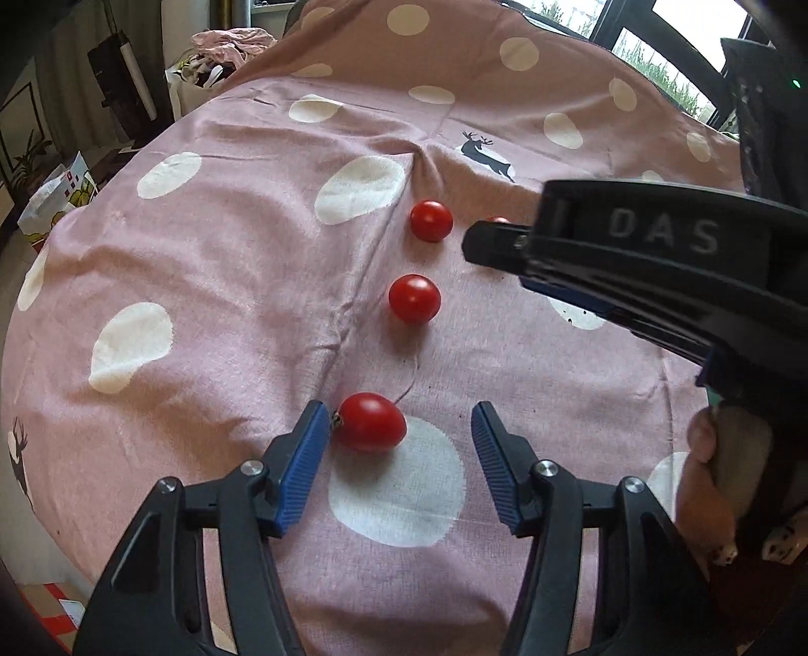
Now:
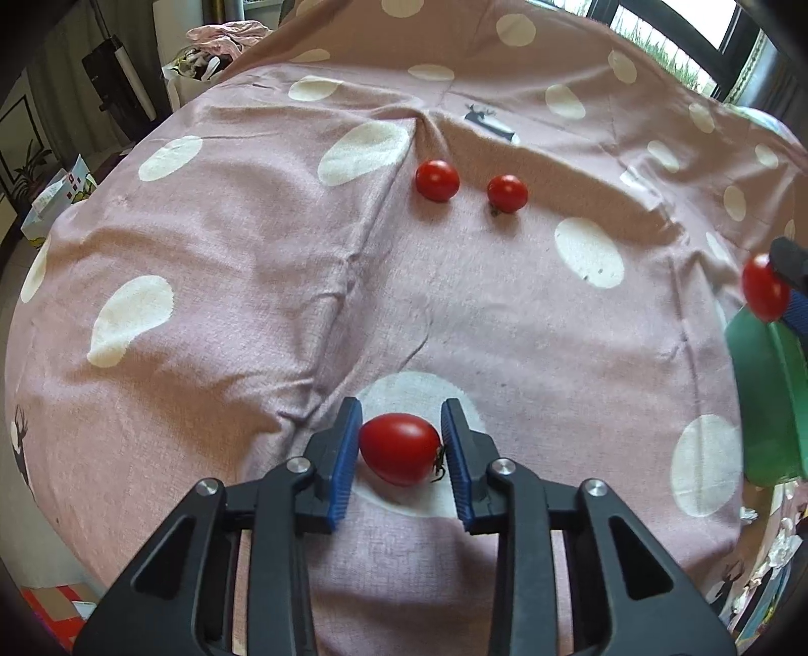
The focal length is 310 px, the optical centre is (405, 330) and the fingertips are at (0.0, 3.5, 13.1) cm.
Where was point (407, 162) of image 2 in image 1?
[402, 201]
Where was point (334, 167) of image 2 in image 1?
[330, 204]
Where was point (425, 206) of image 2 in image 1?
[418, 247]
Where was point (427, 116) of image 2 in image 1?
[425, 150]
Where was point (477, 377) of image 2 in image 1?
[459, 420]
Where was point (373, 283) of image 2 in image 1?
[366, 328]
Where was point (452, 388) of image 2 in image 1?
[435, 431]
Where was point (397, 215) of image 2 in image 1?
[391, 257]
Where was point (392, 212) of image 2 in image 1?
[386, 254]
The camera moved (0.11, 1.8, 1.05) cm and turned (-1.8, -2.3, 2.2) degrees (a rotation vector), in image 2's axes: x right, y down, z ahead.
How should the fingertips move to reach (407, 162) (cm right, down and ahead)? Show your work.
Same point in image 1: (402, 201)
Lens distortion: too large to triangulate
Estimated depth ≈ 18.1 cm
Right of the camera ≈ 0.1 cm
Down from the camera ≈ -10.9 cm
From the fingertips = (right, down, depth) − fingertips = (0.1, -10.9, 18.1) − (0.0, 3.5, 13.1) = (0.1, -14.4, 5.0) cm
If I closed now, would that point be between the fingertips? no
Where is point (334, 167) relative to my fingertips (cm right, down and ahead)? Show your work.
Same point in image 1: (330, 204)
Lens distortion: too large to triangulate
Estimated depth ≈ 18.2 cm
Right of the camera ≈ -4.7 cm
Down from the camera ≈ -10.8 cm
From the fingertips = (right, down, depth) − fingertips = (-4.7, -10.8, 18.2) − (0.0, 3.5, 13.1) = (-4.7, -14.3, 5.1) cm
If I closed now, would that point be between the fingertips? no
